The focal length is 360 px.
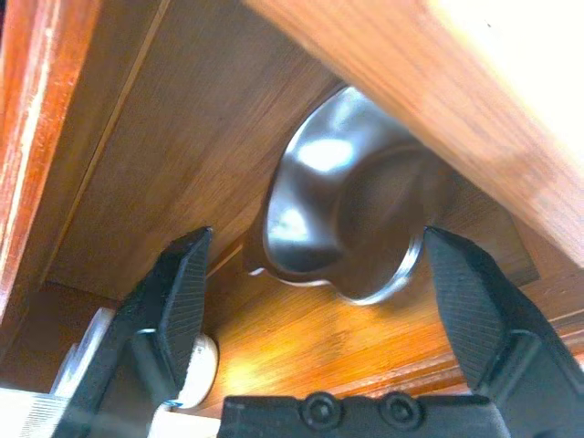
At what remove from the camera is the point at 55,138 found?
0.358ft

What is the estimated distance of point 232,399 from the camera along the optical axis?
0.07m

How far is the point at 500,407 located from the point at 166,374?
71 millimetres

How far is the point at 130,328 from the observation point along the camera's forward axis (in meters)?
0.07

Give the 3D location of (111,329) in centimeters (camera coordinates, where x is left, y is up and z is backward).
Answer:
(3.5, -2.2, -7.2)

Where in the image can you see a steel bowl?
[347, 219]

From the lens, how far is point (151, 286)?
8.2 centimetres

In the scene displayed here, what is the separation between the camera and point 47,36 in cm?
8.4

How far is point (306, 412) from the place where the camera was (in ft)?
0.21

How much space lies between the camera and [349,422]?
63 millimetres

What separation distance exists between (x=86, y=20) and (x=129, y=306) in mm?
67

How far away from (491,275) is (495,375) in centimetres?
2.3

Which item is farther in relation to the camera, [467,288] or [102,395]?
[467,288]

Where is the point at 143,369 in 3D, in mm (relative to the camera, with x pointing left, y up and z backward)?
(29, -30, -72)

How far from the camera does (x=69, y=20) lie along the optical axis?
0.271ft

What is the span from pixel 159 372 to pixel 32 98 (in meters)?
0.08

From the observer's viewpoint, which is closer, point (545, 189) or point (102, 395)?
point (102, 395)
